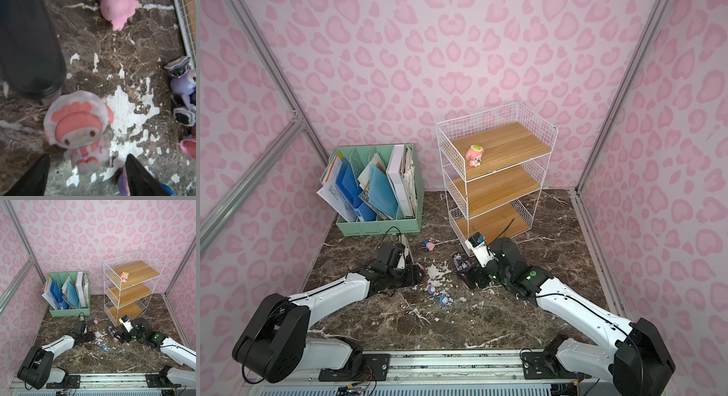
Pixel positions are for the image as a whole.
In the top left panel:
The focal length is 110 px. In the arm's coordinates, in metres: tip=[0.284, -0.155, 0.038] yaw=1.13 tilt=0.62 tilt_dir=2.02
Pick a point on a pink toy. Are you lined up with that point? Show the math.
Pink toy: at (78, 125)
Spot straight below the gripper: (87, 159)
Error right in the picture ≈ -0.013 m
Error up in the picture ≈ 0.032 m
Picture right, in the arm's axes = (cos(yaw), sin(yaw)) = (cos(1.13), sin(1.13)) = (0.427, 0.904)
Picture up, in the arm's axes = (-sin(yaw), cos(yaw)) = (-0.904, 0.427)
Move = error right * picture right + error up * picture up = -0.013 * (0.427, 0.904) + 0.032 * (-0.904, 0.427) = (-0.034, 0.002) m
New position = tip + move = (0.284, -0.155) + (-0.034, 0.002) = (0.250, -0.153) m
Distance to move = sqrt((-0.034)^2 + 0.002^2) = 0.034 m
Lined up (within 0.02 m)? 0.034 >= 0.02, so no
